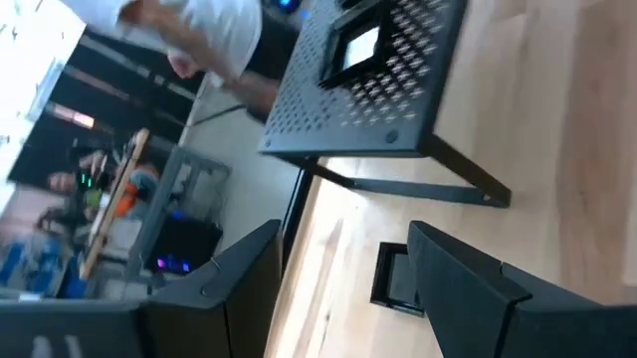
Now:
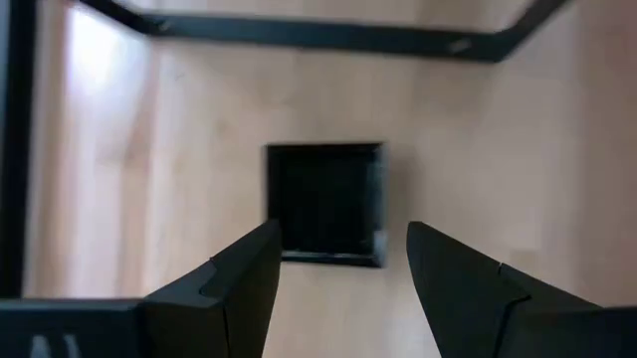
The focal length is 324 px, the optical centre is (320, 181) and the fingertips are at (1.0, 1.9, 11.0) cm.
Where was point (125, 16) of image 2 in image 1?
[341, 179]
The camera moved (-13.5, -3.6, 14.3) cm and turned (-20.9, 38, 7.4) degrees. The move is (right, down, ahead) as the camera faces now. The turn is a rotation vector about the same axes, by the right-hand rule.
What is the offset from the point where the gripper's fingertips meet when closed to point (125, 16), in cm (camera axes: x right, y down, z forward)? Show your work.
Match in image 1: (341, 179)
Lens distortion: small
Without the rotation = (341, 179) rotated by (20.9, -38, -7.4) degrees = (77, 49)
Shift in x = 77 - 125 = -48 px
Pixels from centre = 77 - 320 = -243 px
Depth = (focal length · move right - pixels from centre · move ahead) / shift = (324 · (-13.5) - (-243) · 14.3) / (-48) = (-4374 - (-3474.9)) / (-48) = -899.1 / (-48) = 18.7 cm
Right of the camera ≈ -11.4 cm
Down from the camera ≈ -9.7 cm
Offset = (right, down, depth) - fingertips = (-11.4, -9.7, 18.7) - (1.0, 1.9, 11.0) = (-12.4, -11.6, 7.7) cm
Between the fingers? no
